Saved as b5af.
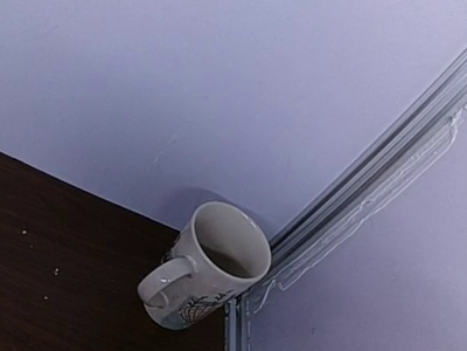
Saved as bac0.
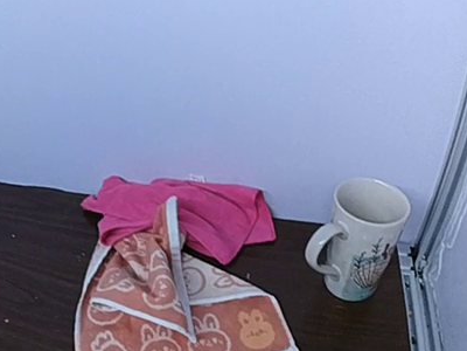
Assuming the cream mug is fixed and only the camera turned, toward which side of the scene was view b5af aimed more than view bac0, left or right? right
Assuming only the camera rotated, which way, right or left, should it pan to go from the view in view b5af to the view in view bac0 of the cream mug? left
